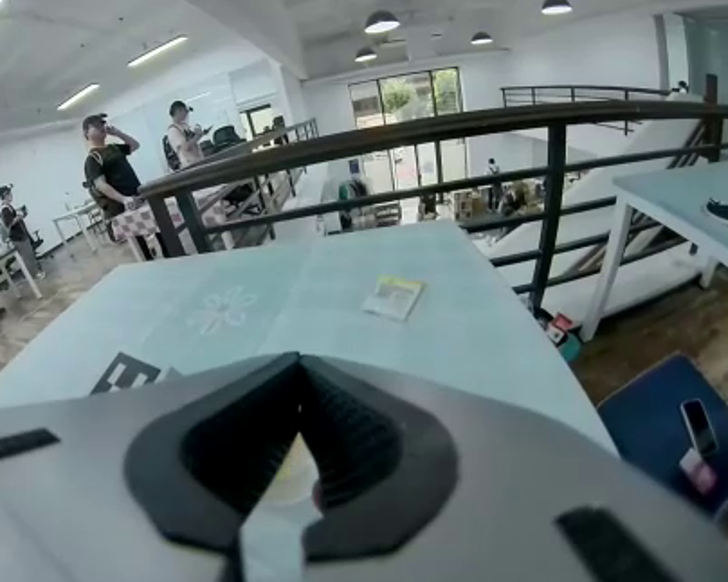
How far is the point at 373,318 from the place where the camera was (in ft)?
1.57

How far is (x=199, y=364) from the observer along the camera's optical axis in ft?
1.38

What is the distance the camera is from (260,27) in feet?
6.20

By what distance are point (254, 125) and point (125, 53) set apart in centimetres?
272.5

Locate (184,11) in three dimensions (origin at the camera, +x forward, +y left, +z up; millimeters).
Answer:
(2029, 2419, 3930)

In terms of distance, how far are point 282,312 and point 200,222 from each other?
2.179 ft

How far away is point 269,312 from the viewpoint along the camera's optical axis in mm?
519

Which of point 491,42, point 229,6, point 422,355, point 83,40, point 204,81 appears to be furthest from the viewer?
point 491,42

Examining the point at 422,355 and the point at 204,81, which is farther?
the point at 204,81

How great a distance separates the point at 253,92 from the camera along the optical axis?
147.49 inches

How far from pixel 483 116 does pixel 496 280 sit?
0.54 m

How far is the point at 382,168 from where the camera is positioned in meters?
5.27

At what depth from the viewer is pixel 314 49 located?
4.19m

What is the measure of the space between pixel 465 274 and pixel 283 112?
494.2 cm

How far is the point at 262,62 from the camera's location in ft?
11.27

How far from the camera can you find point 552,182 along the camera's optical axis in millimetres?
877

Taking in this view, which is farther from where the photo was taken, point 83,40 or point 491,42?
point 491,42

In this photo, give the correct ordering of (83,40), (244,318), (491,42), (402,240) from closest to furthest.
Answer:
(244,318), (402,240), (83,40), (491,42)

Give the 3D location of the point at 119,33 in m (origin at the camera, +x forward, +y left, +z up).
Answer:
(1.783, 3.447, 3.633)

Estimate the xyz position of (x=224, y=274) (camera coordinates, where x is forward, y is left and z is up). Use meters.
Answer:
(0.654, 0.362, 0.032)

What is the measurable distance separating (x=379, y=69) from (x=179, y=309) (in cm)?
623.7

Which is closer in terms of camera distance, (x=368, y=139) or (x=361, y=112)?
(x=368, y=139)

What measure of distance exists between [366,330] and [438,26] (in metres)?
6.79
